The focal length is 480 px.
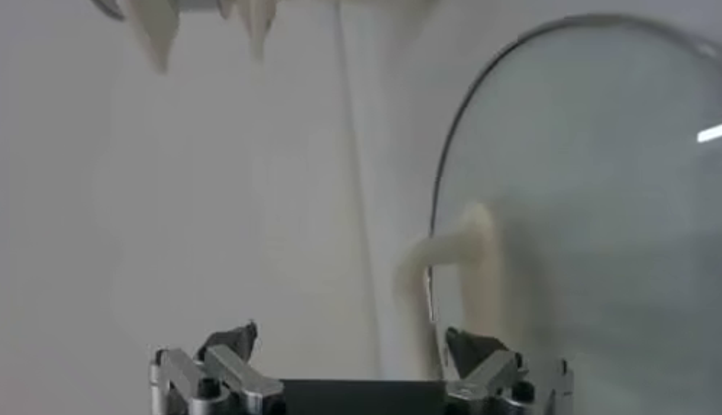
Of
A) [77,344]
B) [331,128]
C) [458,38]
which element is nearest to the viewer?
[458,38]

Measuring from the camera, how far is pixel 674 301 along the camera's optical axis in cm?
19.3

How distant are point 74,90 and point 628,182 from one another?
22.81 inches

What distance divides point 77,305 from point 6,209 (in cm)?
13.4

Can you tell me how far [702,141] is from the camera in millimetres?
177

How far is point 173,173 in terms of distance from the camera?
1.806 feet

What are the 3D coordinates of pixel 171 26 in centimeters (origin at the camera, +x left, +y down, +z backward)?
(9.5, -9.0, -23.5)

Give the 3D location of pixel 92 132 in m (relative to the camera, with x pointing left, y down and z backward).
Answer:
(0.315, -0.087, -0.541)

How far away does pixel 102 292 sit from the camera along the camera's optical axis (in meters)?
0.51

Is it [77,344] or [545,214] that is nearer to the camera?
[545,214]

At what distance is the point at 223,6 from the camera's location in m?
0.25

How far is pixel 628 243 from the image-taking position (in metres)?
0.21

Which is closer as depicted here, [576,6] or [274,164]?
[576,6]

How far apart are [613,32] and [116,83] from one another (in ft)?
1.76

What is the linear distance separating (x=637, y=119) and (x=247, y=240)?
43.4 centimetres

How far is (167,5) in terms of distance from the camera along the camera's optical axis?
22.4 cm

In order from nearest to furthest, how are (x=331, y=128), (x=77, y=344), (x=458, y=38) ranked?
(x=458, y=38)
(x=77, y=344)
(x=331, y=128)

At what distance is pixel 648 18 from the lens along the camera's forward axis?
19.3 centimetres

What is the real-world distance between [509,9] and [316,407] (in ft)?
0.77

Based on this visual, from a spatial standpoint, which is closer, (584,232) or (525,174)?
(584,232)

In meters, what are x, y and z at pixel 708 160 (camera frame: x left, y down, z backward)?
(-0.123, -0.017, -0.176)

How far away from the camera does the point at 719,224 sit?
0.17 m

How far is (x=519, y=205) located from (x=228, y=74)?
1.409 feet
